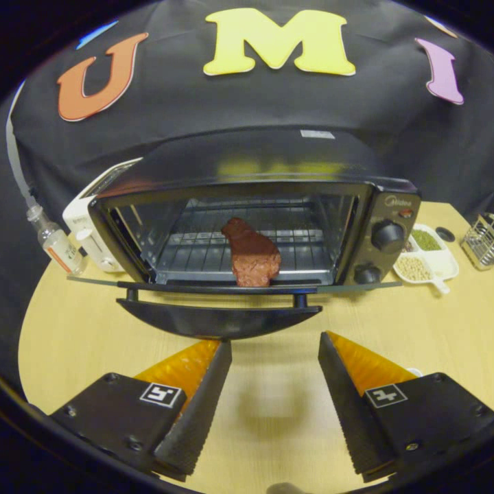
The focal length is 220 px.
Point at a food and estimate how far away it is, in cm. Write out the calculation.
Location: (255, 251)
Opposite edges: (231, 257), (273, 245)
Size in pixels = √((273 - 231)² + (257 - 245)²) = 44 px
Actual size ≈ 5.5 cm
Depth = focal length × actual size / size in pixels = 220 × 5.5 / 44 = 27.5 cm
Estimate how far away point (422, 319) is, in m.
0.261
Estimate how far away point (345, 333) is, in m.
0.258
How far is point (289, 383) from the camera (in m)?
0.206
